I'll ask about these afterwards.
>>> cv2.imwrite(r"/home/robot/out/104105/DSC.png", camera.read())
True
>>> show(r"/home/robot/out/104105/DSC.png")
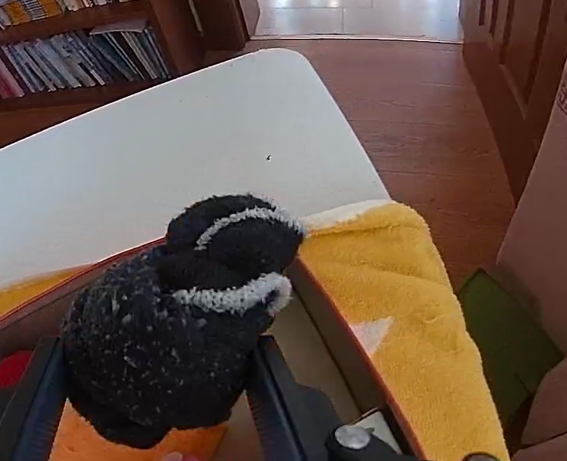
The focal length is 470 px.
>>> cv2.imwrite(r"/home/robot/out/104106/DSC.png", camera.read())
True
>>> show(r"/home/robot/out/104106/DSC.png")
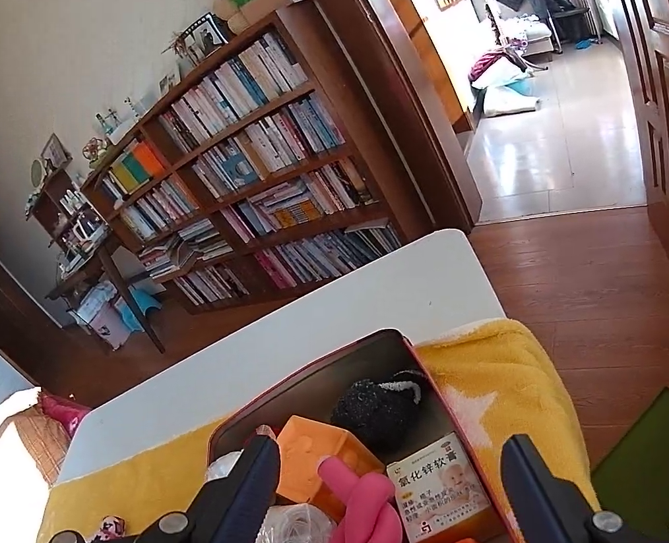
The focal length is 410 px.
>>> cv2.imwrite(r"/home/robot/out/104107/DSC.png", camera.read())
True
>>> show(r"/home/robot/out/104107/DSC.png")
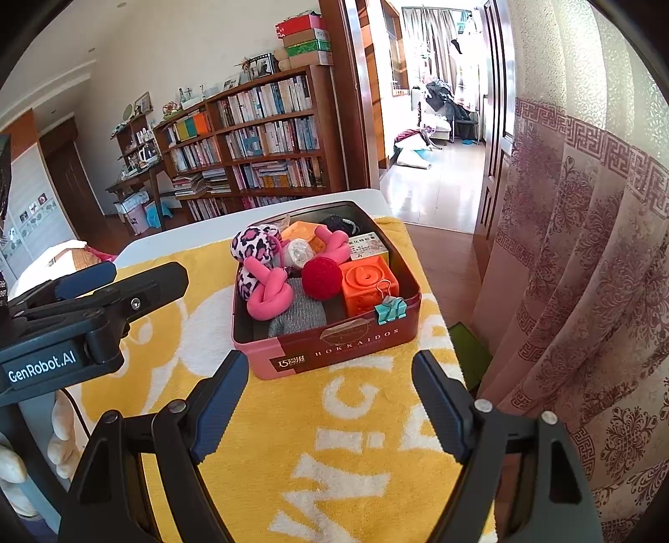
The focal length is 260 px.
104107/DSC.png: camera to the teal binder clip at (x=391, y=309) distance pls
About 20.7 centimetres
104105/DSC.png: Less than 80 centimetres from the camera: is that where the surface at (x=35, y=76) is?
No
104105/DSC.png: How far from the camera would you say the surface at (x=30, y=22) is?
About 121.7 centimetres
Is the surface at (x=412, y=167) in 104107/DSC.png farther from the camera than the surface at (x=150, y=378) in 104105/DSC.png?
Yes
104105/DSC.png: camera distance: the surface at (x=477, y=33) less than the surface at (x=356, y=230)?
No
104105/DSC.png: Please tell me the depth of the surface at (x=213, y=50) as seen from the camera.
About 148.2 centimetres
